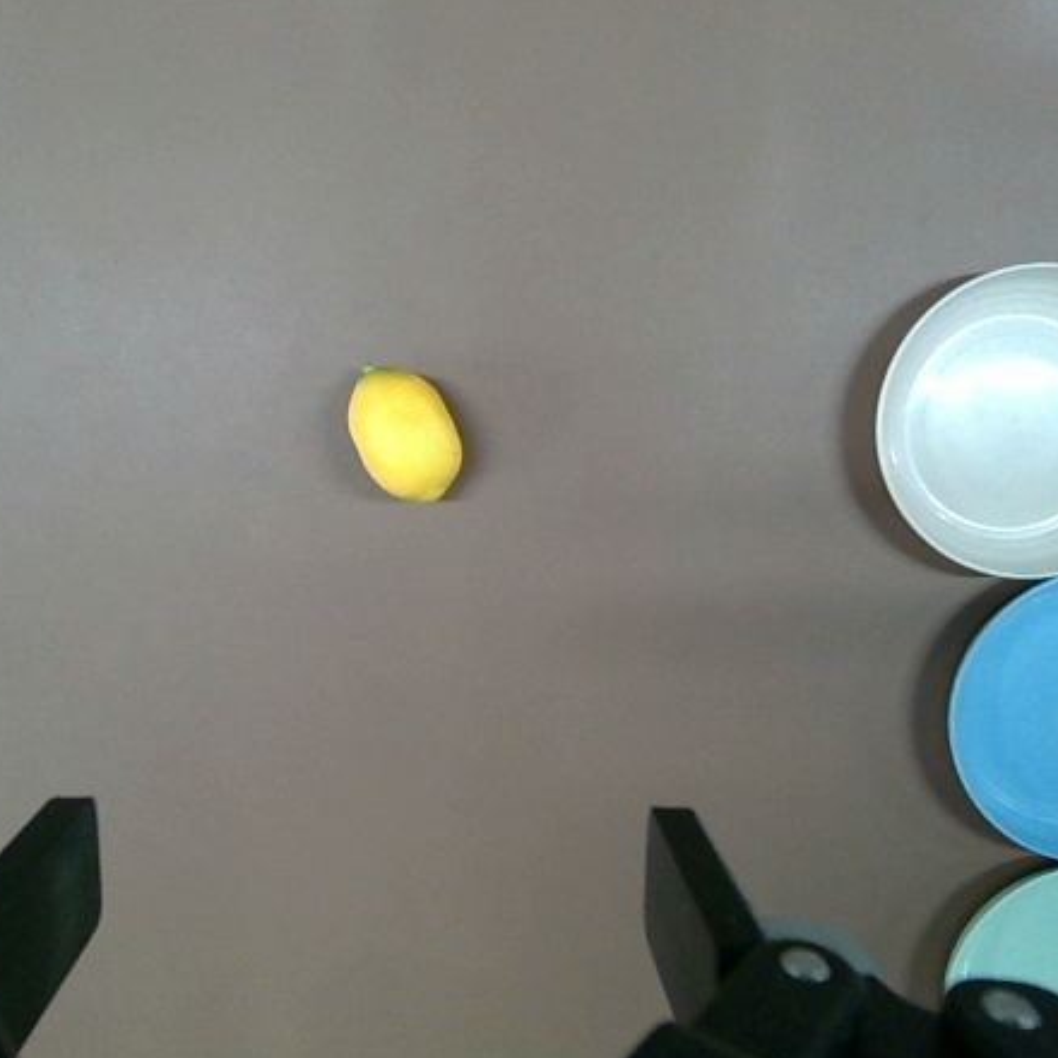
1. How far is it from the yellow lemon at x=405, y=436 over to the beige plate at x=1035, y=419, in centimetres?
Taking depth into account, the yellow lemon at x=405, y=436 and the beige plate at x=1035, y=419 are 40.7 centimetres apart.
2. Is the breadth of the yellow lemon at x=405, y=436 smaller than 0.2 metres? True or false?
True.
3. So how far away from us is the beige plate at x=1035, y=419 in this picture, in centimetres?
Looking through the camera, the beige plate at x=1035, y=419 is about 59.6 centimetres away.
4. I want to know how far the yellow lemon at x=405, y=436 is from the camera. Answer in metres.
Relative to the camera, the yellow lemon at x=405, y=436 sits at a depth of 0.556 metres.
